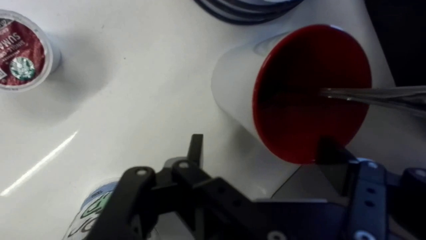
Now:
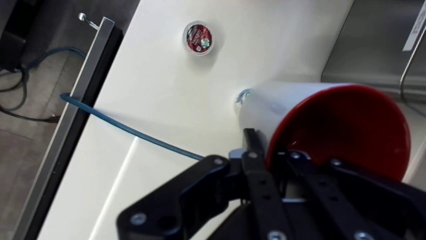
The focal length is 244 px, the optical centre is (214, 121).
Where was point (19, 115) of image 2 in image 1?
out of view
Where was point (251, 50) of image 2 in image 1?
[159, 117]
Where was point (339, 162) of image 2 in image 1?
on the gripper
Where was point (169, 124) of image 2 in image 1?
out of view
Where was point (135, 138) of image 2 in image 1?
out of view
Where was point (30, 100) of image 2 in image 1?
out of view
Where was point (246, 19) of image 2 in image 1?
[167, 61]
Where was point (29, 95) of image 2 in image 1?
out of view
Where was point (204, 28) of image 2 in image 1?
[30, 36]
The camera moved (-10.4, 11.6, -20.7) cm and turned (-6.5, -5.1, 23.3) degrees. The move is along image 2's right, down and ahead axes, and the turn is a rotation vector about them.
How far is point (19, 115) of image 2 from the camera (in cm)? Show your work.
Match in image 1: out of view, so can't triangulate
Depth by eye: about 112.2 cm
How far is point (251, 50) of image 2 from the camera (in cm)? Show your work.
Match in image 1: (159, 117)
Lens distortion: small
Corrected for the turn = (159, 117) rotated by (6.5, 5.1, -23.3) degrees = (178, 108)
Shift in x = 178 - 251 = -73 px
Pixels from centre = 178 - 214 = -36 px
Depth = (focal length * move right - pixels from centre * move ahead) / shift = (244 * (-10.4) - (-36) * (-20.7)) / (-73) = (-2537.6 - 745.2) / (-73) = -3282.8 / (-73) = 45.0 cm
